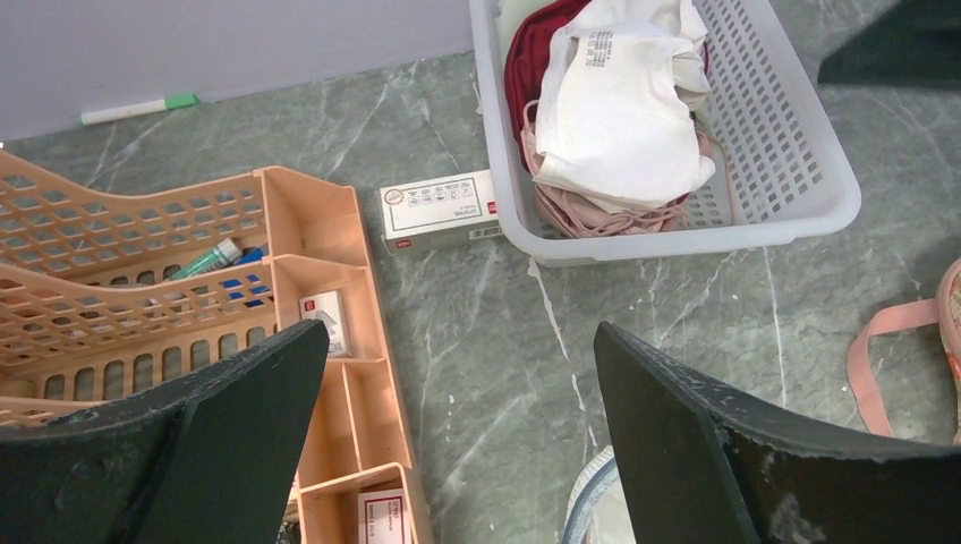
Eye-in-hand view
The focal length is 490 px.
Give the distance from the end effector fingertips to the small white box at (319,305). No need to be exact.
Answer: 0.26 m
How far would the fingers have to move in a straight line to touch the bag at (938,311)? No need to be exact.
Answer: 0.43 m
